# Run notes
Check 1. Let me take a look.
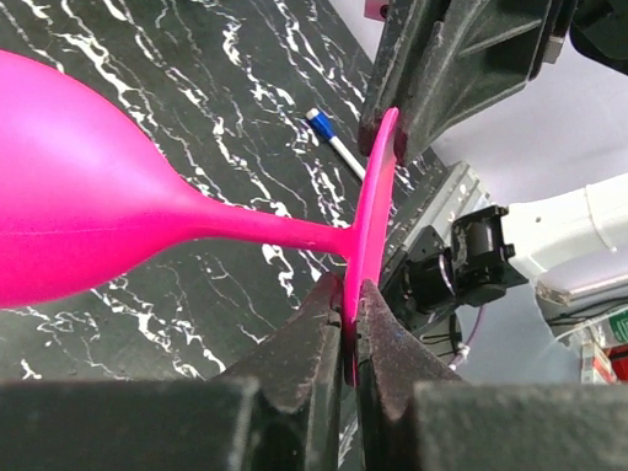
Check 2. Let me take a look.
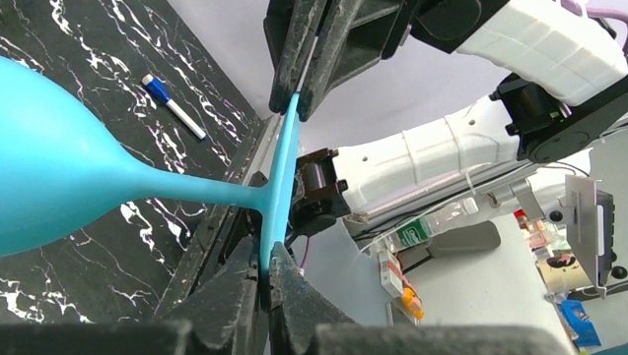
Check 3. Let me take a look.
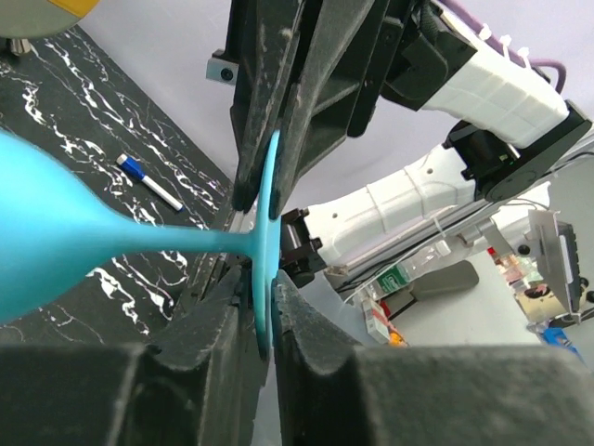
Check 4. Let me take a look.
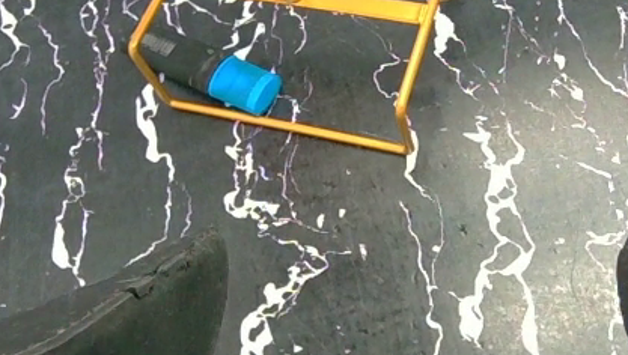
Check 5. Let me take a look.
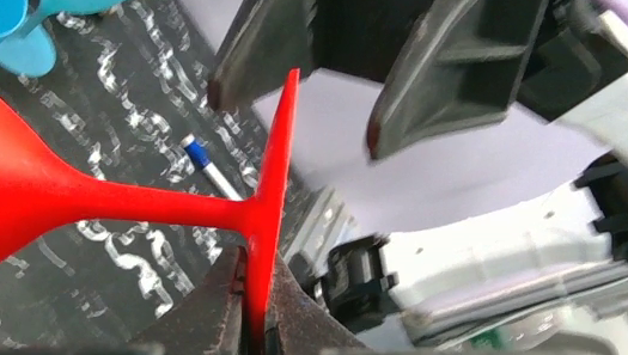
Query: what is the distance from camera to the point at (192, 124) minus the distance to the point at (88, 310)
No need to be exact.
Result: 233 millimetres
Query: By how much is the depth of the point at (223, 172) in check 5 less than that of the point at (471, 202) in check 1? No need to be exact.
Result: 176 millimetres
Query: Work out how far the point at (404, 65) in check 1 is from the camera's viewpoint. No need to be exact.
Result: 147 millimetres
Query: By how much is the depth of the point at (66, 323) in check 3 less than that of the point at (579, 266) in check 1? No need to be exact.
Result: 484 millimetres
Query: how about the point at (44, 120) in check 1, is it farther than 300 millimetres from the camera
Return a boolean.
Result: False
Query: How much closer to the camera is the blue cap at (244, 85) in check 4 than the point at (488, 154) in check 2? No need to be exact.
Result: 113 millimetres
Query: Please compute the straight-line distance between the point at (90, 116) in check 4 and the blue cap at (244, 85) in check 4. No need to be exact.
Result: 102 millimetres
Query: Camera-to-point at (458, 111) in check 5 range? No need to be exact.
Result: 172 millimetres
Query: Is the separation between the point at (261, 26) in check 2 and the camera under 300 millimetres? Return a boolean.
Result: False
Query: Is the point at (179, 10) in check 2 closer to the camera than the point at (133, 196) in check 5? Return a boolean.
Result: False
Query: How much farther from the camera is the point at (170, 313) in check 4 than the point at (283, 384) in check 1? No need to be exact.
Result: 49 millimetres
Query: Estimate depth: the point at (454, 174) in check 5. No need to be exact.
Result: 800 millimetres
